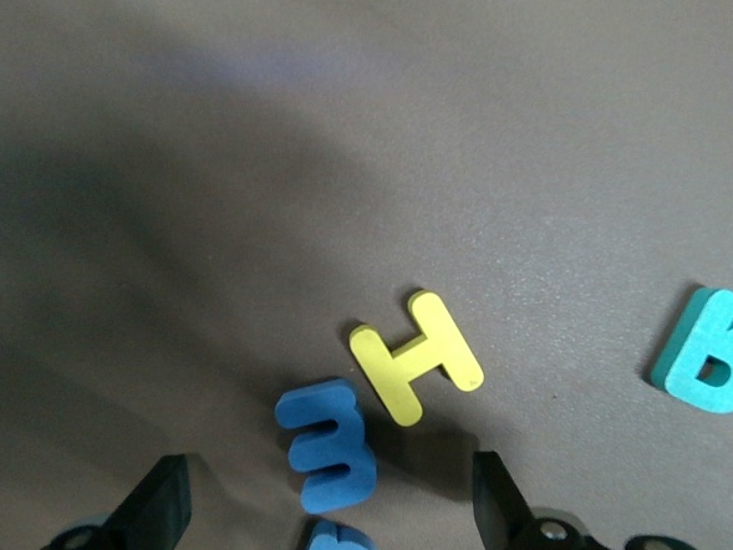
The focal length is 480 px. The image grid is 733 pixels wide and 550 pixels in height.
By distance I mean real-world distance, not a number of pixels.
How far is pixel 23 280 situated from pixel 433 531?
14.9 centimetres

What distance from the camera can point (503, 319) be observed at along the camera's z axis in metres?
0.145

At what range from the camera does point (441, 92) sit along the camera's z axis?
0.460 ft

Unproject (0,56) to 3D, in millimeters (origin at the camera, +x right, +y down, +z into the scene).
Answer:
(-106, -64, 140)

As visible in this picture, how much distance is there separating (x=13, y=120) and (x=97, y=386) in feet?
0.273

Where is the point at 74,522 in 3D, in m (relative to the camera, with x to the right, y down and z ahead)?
(-0.093, 0.079, 0.150)

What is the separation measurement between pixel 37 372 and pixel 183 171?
78 millimetres

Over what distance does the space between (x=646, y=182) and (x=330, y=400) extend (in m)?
0.113

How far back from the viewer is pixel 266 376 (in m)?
0.147

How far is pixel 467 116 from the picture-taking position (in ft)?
0.461

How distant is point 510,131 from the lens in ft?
0.462

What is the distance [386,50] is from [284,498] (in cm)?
13.9

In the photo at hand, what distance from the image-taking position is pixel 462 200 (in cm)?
14.2

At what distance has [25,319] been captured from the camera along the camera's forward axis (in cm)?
14.5

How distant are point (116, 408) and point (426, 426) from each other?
0.096 meters

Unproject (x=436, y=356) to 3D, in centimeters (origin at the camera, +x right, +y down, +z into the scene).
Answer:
(2.0, 2.4, 14.0)

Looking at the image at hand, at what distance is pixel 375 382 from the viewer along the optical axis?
14.0 centimetres

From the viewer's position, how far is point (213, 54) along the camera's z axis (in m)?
0.139
